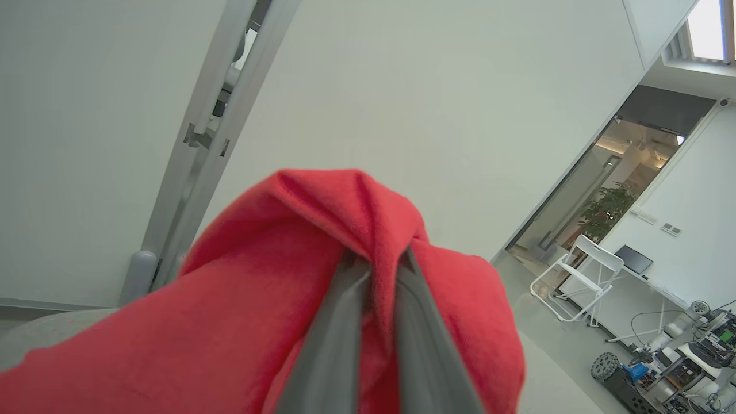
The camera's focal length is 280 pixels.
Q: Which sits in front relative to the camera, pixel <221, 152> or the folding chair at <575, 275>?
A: Pixel <221, 152>
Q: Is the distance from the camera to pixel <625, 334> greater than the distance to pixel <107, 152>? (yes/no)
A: Yes
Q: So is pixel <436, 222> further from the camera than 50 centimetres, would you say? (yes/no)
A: Yes
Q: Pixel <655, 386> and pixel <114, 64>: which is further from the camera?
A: Pixel <655, 386>
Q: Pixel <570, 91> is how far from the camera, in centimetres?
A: 77.9 centimetres
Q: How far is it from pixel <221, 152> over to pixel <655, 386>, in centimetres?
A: 238.1 centimetres
